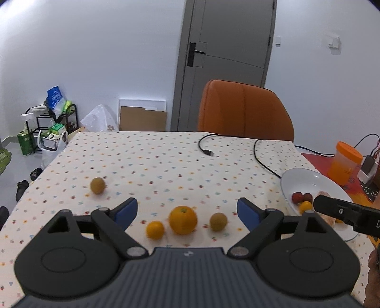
### Would you mind estimating how wide the brownish-green fruit @ 218,221 is?
26 mm

### Which is farther away in this picture, the small yellow citrus @ 154,229 or the dotted tablecloth @ 166,161?
the dotted tablecloth

### I want to know how far the brownish-green fruit @ 218,221 is from the small yellow citrus @ 154,229.
86 mm

### distance from camera to the brownish-green fruit @ 218,221?
230 mm

